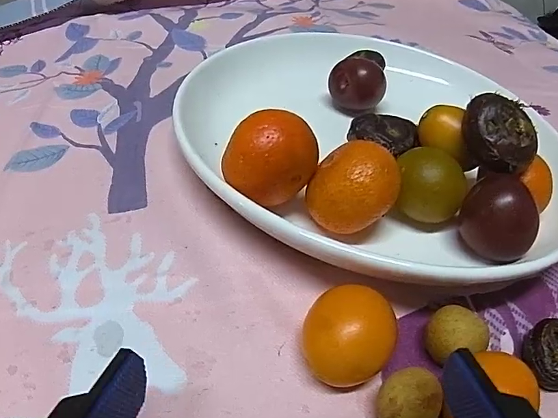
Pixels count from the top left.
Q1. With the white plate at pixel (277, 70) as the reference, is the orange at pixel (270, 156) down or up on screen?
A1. down

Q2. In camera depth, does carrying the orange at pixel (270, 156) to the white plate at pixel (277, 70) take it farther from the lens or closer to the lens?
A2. farther

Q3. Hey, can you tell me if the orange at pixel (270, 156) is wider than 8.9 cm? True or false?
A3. False.

